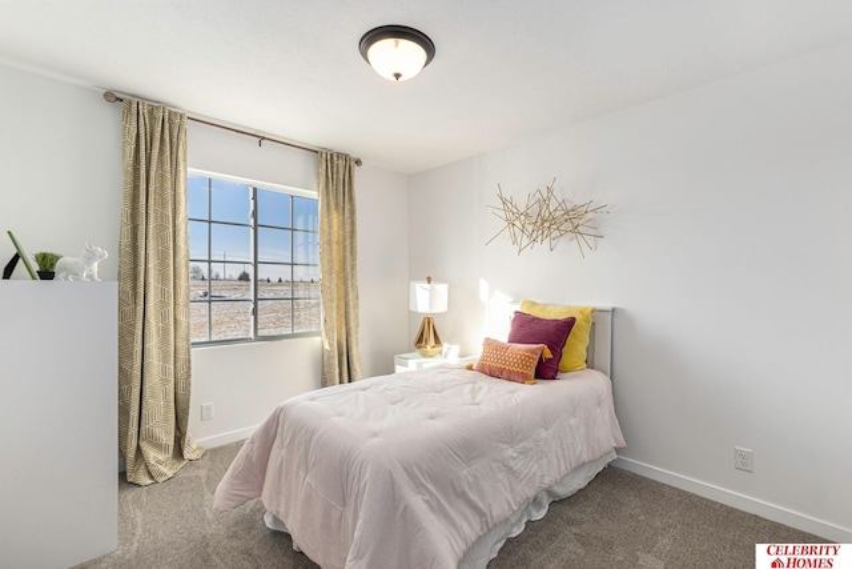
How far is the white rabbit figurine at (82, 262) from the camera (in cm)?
198.9
